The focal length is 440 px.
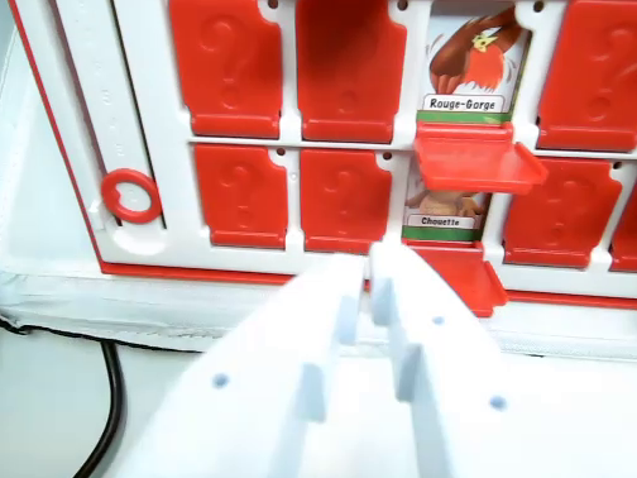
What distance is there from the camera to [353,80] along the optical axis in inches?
4.49

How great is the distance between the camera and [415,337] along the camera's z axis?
0.072 meters

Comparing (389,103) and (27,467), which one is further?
(27,467)

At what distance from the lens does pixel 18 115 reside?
18.6cm

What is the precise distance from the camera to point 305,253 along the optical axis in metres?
0.149

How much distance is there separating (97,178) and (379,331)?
4.29 inches

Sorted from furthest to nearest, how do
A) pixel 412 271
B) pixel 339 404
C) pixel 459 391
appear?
pixel 339 404 > pixel 412 271 > pixel 459 391

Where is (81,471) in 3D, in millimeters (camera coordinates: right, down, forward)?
(-85, 83, 162)

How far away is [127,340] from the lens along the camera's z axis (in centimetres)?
16.9

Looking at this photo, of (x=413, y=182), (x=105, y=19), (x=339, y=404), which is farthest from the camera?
(x=339, y=404)

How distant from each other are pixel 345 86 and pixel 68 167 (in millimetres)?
91

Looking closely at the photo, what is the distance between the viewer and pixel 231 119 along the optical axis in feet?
0.405

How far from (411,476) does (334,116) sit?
126 mm

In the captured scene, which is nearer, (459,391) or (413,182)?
(459,391)

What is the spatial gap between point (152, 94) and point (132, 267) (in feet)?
0.231

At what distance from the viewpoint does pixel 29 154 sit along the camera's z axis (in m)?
0.182

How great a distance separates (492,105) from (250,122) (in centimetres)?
6.7

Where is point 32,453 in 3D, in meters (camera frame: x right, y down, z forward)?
(-0.108, 0.081, 0.170)

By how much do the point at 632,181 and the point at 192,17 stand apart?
12.7cm

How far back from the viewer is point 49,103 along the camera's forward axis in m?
0.126

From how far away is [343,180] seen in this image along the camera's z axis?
0.431ft

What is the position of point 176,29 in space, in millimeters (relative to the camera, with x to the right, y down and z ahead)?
(-37, -54, 110)
